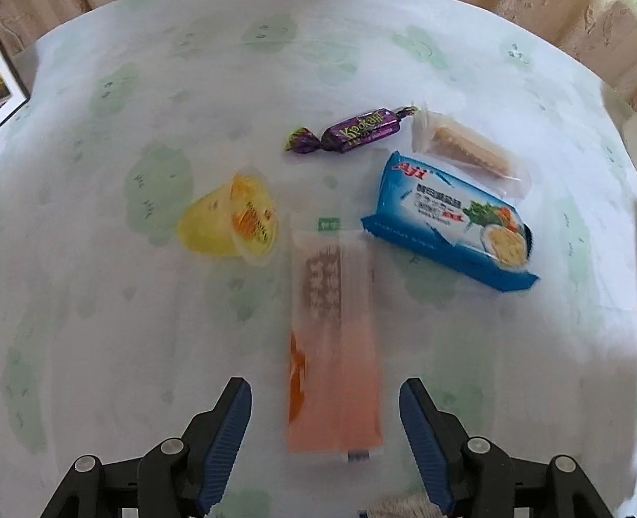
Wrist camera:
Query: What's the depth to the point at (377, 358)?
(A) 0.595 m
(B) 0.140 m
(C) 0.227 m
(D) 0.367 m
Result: B
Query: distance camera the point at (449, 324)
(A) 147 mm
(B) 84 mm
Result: A
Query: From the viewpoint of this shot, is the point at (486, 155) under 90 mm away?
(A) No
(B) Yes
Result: A
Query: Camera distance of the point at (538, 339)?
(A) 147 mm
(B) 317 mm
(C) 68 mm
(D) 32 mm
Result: A
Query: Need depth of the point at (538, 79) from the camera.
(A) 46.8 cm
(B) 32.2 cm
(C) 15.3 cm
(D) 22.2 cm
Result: D
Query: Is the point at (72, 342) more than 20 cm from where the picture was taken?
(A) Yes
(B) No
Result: B
